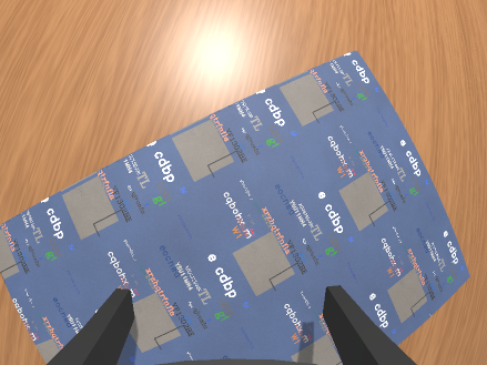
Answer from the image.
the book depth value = 6.0 in.
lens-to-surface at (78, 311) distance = 5.4 in.
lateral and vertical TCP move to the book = 0.3 in right, then 0.9 in up.
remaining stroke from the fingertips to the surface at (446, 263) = 1.4 in.
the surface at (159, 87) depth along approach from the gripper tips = 3.2 in.
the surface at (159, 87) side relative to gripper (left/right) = Left.
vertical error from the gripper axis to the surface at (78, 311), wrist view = 0.7 in down.
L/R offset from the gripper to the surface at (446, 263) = 5.4 in right.
